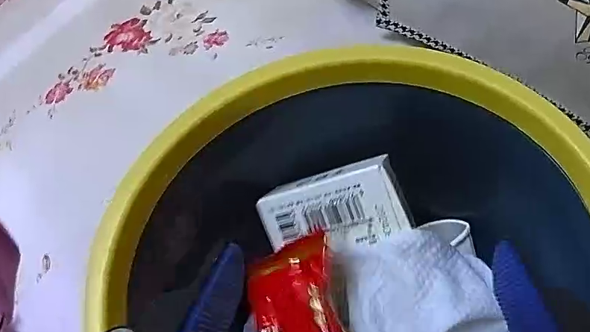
So in this shot, is the barcoded box seen at [337, 204] right or left of the white crumpled tissue? Left.
Looking at the frame, which way is the white crumpled tissue from the barcoded box seen at [337, 204], up or down? Down.
Fingers open to 5.7 cm. Is the barcoded box seen at [337, 204] too wide for them? No.
